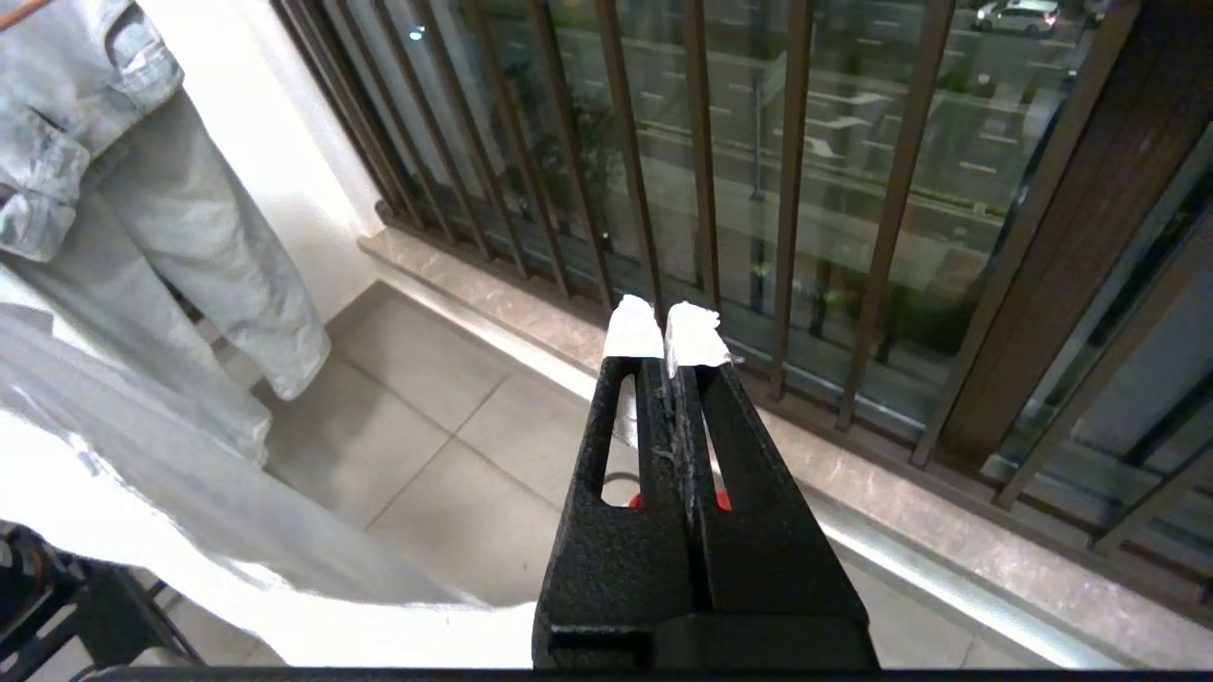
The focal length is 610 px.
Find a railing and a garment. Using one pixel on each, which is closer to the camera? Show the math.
Railing: at (591, 183), depth ≈ 106.1 cm
Garment: at (149, 214), depth ≈ 90.3 cm
Depths: 90.3 < 106.1
Closer: garment
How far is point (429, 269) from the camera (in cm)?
159.6
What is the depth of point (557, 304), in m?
1.40
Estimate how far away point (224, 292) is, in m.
1.03
